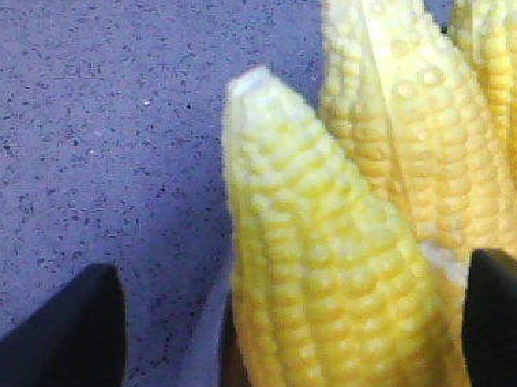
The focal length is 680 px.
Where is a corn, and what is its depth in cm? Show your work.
Location: (353, 361)
Opposite edges: (234, 320), (428, 262)
Span in pixels = sqrt((428 - 234)**2 + (320 - 262)**2) = 202 px
True span ~ 3.8 cm
Distance = focal length * true span / span in pixels = 680 * 3.8 / 202 = 12.8 cm
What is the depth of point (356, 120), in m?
0.153
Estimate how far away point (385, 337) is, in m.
0.119
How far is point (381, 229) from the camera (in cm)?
12.1
